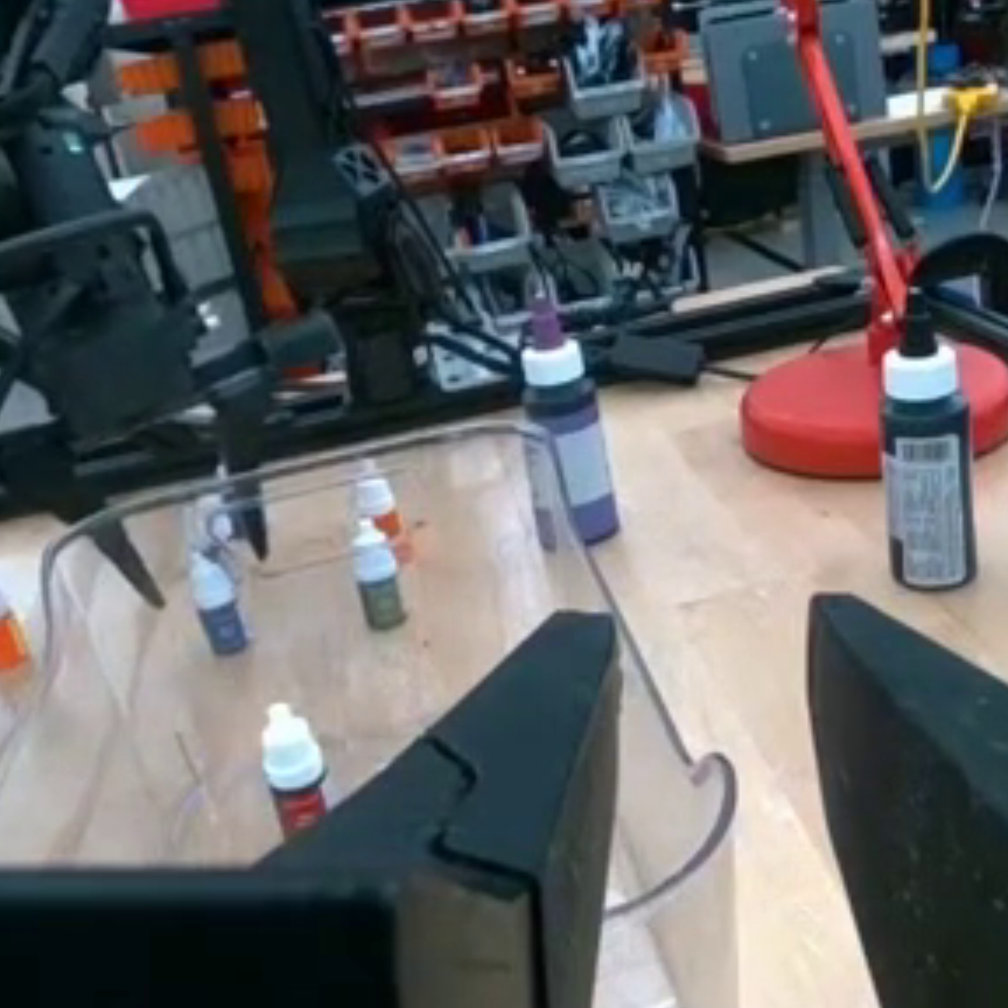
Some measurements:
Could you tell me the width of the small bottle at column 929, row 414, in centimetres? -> 3.3 cm
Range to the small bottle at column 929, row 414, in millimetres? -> 439 mm
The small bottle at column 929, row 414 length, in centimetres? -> 11.7 cm
